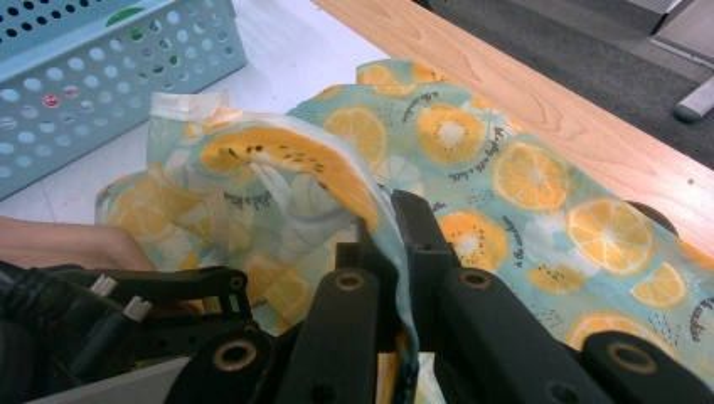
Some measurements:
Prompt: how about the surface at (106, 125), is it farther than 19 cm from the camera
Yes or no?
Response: yes

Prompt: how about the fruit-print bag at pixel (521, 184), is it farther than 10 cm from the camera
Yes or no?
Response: yes

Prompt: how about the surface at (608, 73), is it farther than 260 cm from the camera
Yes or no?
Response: no

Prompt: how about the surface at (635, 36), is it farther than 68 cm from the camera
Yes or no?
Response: yes

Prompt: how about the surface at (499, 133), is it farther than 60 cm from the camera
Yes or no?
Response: no

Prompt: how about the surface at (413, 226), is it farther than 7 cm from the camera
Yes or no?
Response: yes

